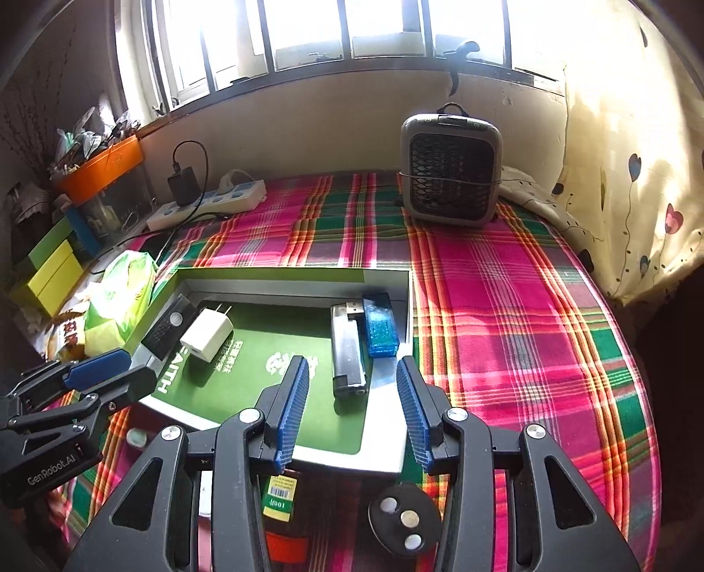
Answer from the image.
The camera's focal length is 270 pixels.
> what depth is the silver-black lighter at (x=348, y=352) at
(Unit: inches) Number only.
7.4
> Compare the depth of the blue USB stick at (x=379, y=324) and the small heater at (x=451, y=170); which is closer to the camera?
blue USB stick
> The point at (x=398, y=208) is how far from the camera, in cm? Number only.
35.8
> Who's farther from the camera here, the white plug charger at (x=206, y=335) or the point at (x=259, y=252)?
point at (x=259, y=252)
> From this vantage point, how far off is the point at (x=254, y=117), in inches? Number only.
16.2
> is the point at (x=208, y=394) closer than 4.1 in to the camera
no
